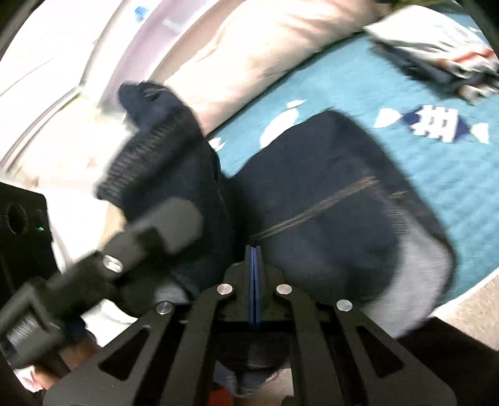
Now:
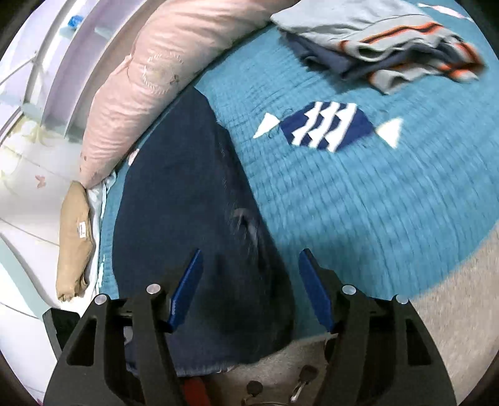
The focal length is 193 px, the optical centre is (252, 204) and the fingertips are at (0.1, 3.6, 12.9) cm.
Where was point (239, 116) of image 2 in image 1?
[355, 109]
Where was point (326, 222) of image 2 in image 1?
[454, 193]
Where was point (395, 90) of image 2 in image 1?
[477, 102]
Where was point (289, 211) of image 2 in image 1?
[425, 184]
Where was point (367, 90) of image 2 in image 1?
[459, 100]
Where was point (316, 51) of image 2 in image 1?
[419, 64]
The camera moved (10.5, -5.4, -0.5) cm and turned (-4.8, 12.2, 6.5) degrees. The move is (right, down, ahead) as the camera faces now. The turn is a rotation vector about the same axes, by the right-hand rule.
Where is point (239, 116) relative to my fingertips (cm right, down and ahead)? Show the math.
Match in image 1: (355, 109)
Lens distortion: too large to triangulate
Estimated depth ≈ 25.5 cm
Right of the camera ≈ -1.9 cm
Down from the camera ≈ -12.6 cm
From the fingertips = (right, down, depth) - fingertips = (-1.9, -12.6, 25.5) - (0.1, 3.6, 12.9) = (-2.0, -16.2, 12.6) cm
If I closed now, would that point be between the fingertips? no
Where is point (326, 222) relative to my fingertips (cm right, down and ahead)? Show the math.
Match in image 1: (454, 193)
Lens distortion: too large to triangulate
Estimated depth ≈ 14.5 cm
Right of the camera ≈ 5.8 cm
Down from the camera ≈ 1.4 cm
From the fingertips = (right, down, depth) - fingertips = (5.8, 1.4, 14.5) - (0.1, 3.6, 12.9) = (5.7, -2.2, 1.6) cm
If I closed now, would that point be between the fingertips? no
